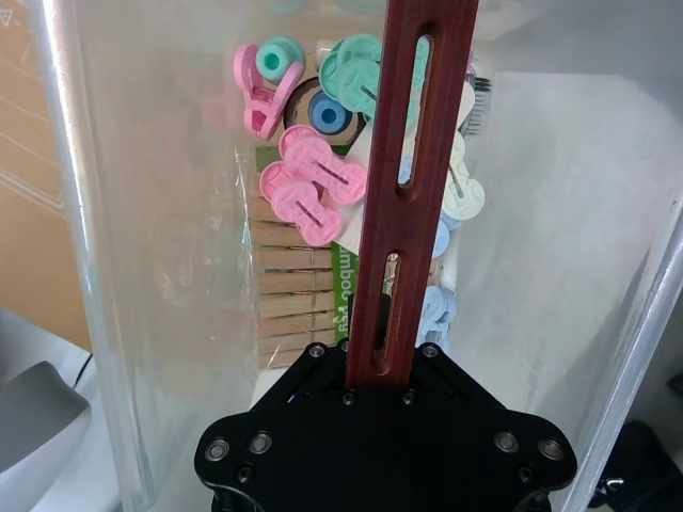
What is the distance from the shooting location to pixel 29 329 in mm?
606

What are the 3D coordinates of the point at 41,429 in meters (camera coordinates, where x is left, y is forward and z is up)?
(0.332, 0.461, -0.193)

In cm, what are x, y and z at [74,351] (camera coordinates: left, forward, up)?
(39.6, 62.0, -14.2)

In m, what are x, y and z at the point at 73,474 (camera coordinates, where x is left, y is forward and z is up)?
(0.399, 0.622, -0.327)

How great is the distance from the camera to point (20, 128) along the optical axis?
0.41 metres

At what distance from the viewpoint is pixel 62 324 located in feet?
1.55

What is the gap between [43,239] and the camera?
1.474 feet

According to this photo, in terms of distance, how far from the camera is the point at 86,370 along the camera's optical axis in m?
0.64

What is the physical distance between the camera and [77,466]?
0.63m

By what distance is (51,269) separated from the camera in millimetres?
458

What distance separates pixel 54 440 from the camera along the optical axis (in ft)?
1.53

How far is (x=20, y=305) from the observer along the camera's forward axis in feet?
1.54
